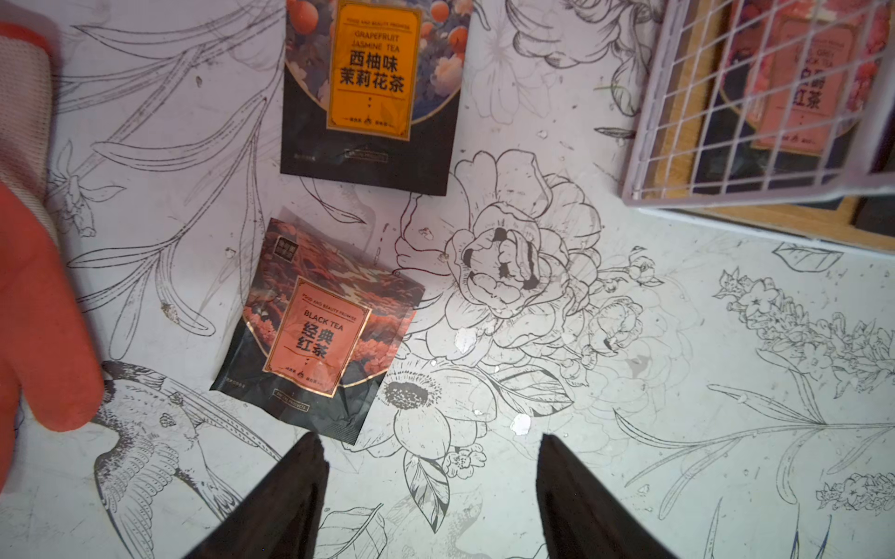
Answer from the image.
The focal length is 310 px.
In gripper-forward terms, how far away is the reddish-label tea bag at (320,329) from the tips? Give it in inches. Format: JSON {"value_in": 2.4}
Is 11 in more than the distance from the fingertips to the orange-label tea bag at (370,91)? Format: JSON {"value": true}
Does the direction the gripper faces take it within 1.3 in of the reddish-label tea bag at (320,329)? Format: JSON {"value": false}
